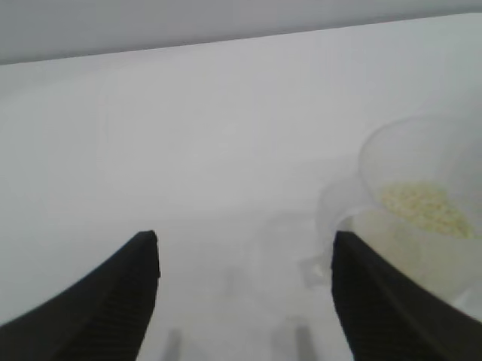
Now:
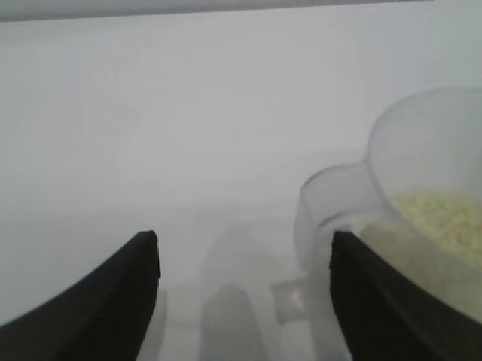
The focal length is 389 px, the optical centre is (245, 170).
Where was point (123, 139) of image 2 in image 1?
[163, 146]
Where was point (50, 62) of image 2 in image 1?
[87, 91]
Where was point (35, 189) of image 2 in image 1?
[106, 191]
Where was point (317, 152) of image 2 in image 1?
[315, 138]
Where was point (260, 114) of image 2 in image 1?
[267, 114]
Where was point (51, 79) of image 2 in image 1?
[92, 105]
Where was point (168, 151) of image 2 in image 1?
[200, 151]
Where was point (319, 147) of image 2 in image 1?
[316, 134]
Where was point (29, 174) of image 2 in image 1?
[98, 180]
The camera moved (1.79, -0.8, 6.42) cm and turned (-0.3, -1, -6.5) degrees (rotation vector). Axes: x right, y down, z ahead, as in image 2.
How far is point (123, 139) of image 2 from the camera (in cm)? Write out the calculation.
In image 1: (163, 146)
Lens distortion: small
With the camera's turn undone = (163, 146) rotated by (0.3, 1, 6.5) degrees = (173, 135)
Parallax in x = 173 - 123 = 50 px
Pixels from centre = 173 - 245 = -72 px
Depth = (focal length * move right - pixels from centre * move ahead) / parallax = (389 * 1.79 - (-72) * 6.42) / 50 = (696.31 - (-462.24)) / 50 = 1158.55 / 50 = 23.2 cm
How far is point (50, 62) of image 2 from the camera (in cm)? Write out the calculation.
In image 1: (87, 91)
Lens distortion: small
With the camera's turn undone = (87, 91) rotated by (0.3, 1, 6.5) degrees = (105, 73)
Parallax in x = 105 - 50 = 55 px
Pixels from centre = 105 - 245 = -140 px
Depth = (focal length * move right - pixels from centre * move ahead) / parallax = (389 * 1.79 - (-140) * 6.42) / 55 = (696.31 - (-898.8)) / 55 = 1595.11 / 55 = 29.0 cm
